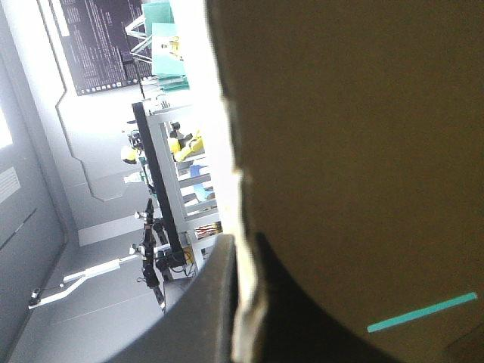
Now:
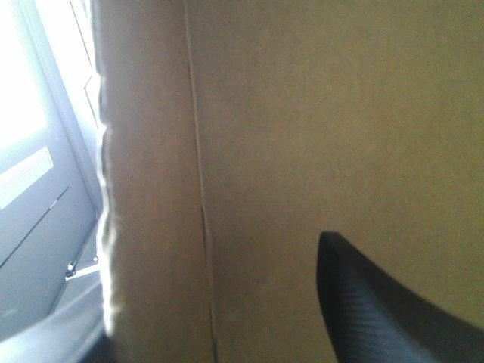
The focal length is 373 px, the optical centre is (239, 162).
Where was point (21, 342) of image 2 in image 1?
on the gripper
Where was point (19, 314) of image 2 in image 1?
out of view
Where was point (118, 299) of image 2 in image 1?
on the gripper
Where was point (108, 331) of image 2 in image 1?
on the gripper
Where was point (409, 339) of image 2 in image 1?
on the gripper
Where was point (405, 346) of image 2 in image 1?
on the gripper
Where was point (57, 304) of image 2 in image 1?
[20, 335]
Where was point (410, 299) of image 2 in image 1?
on the gripper
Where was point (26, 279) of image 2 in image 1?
out of view
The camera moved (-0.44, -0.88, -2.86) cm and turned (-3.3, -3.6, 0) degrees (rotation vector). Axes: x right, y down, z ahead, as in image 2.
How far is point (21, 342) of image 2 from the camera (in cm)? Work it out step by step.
Match in image 1: it moves with the camera, so can't triangulate
Depth by eye ≈ 6.4 cm
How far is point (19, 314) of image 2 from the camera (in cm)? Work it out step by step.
Match in image 1: out of view, so can't triangulate
Depth by eye ≈ 289.6 cm
